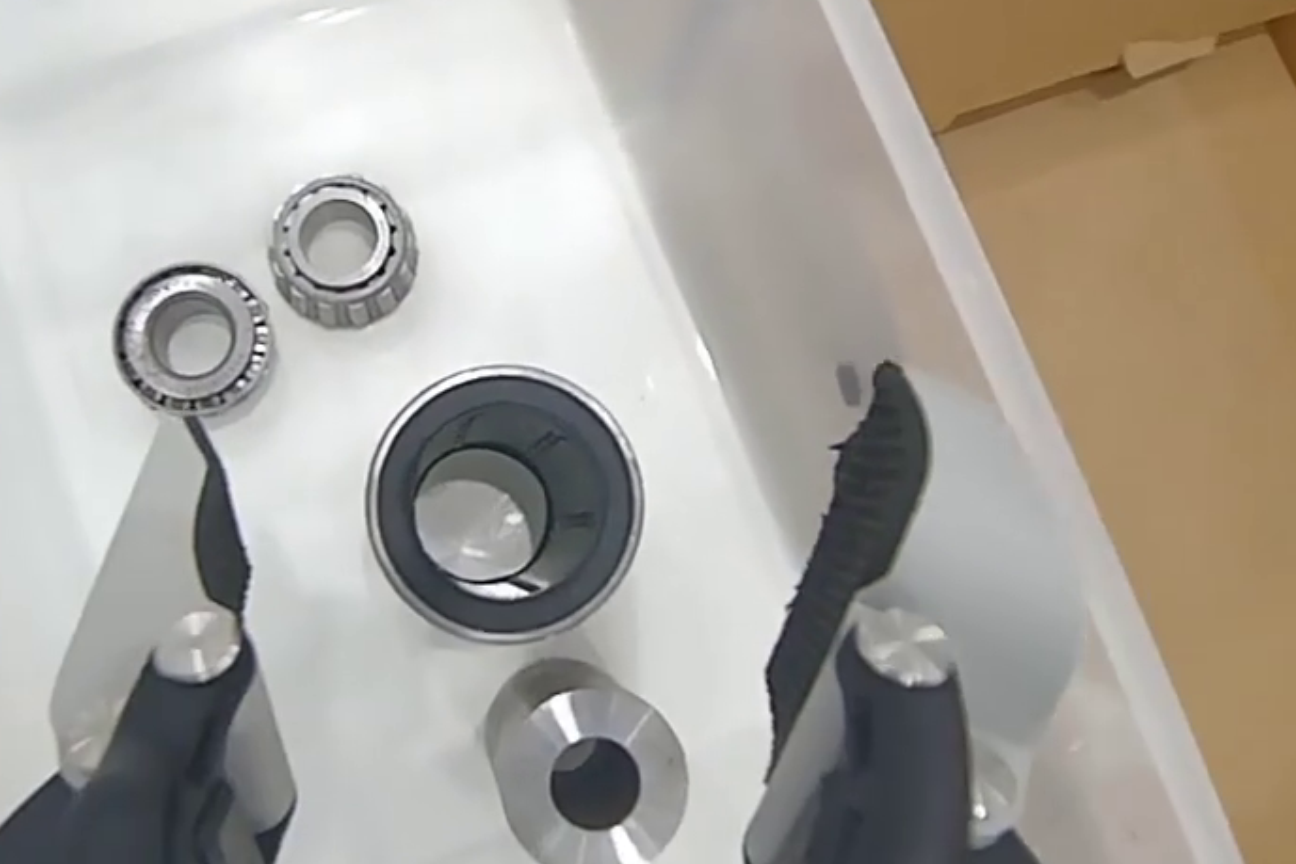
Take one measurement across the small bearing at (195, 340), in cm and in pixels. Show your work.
Real span ≈ 3.7 cm
Opposite edges: (117, 322), (270, 358)
Span in pixels = √((270 − 117)² + (358 − 322)²) = 157 px
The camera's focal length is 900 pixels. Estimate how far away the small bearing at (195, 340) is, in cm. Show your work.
Distance from the camera = focal length × real span ÷ span in pixels = 900 × 3.7 ÷ 157 = 21.2 cm
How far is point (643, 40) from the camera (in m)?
0.230
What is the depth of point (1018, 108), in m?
0.256
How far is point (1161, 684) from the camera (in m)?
0.141
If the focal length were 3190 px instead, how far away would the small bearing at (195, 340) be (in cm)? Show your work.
Distance from the camera = focal length × real span ÷ span in pixels = 3190 × 3.7 ÷ 157 = 75.2 cm
